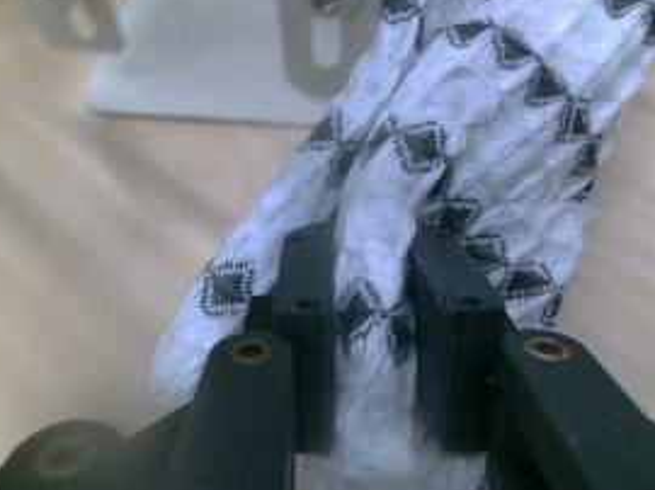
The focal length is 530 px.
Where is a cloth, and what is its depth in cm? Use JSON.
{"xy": [462, 139], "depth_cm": 8.8}
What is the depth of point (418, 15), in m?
0.096
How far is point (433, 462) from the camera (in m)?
0.077
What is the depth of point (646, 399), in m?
0.111
